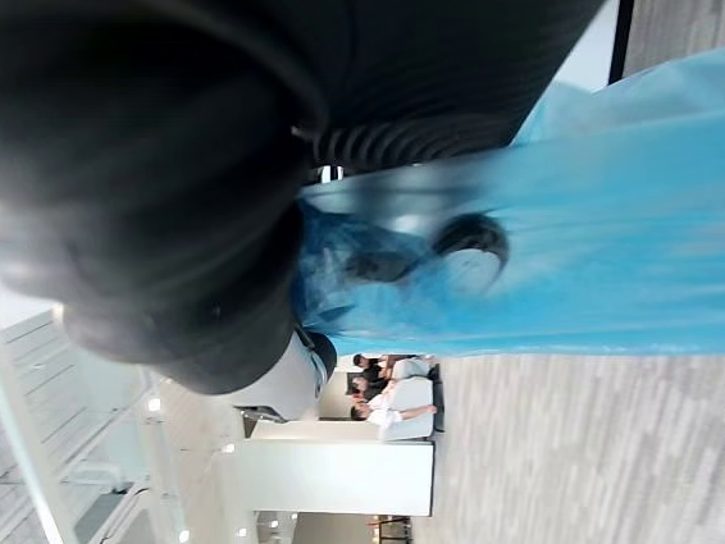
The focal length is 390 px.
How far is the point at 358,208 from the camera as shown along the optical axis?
92 millimetres

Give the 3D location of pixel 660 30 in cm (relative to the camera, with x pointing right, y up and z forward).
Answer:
(81.7, 66.4, 112.9)

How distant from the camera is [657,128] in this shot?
3.29 inches

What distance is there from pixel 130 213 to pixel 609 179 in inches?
3.47

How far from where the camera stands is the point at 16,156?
0.128ft

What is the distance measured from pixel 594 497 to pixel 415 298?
162.1 centimetres

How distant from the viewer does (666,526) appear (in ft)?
3.228

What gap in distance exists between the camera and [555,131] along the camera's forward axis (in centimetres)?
9.2

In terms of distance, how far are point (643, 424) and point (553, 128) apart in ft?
4.385

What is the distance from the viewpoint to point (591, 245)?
8.8cm

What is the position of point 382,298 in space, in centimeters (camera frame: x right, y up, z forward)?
(0.5, -0.7, 9.8)

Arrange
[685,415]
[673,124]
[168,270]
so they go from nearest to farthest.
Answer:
1. [168,270]
2. [673,124]
3. [685,415]

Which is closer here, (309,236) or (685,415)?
(309,236)

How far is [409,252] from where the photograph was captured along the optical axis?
0.311ft

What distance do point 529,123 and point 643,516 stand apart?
1.405 m

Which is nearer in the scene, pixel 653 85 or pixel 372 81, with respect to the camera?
pixel 372 81

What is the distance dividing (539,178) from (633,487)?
4.700 ft

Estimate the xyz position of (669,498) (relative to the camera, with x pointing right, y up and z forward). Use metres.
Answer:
(0.789, -0.584, 0.986)

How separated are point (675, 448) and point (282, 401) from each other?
126.3 cm

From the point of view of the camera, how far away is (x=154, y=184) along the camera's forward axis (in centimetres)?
4.4

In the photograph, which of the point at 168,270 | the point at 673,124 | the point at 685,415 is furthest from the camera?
the point at 685,415

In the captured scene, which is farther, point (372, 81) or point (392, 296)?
point (392, 296)

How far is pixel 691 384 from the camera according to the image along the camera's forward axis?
0.951m
